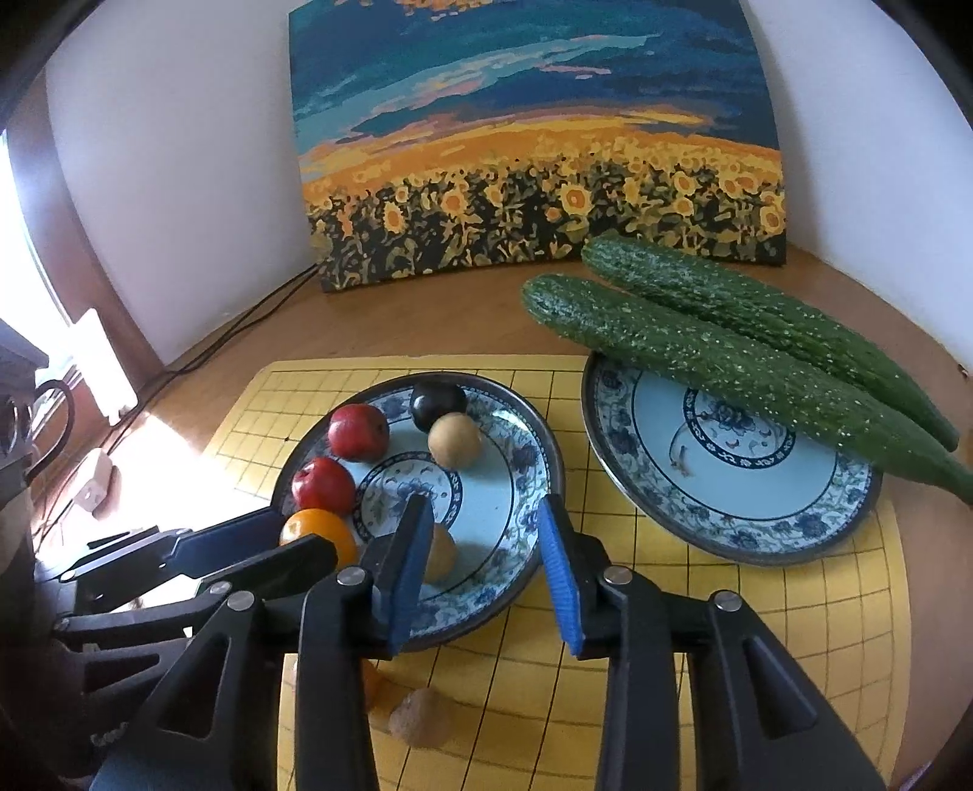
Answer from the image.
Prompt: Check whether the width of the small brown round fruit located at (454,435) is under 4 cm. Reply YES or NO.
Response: YES

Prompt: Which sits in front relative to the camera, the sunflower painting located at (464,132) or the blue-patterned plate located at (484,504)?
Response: The blue-patterned plate

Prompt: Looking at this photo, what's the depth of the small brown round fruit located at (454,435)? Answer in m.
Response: Roughly 0.167 m

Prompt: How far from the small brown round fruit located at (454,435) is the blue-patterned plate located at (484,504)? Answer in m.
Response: Roughly 0.034 m

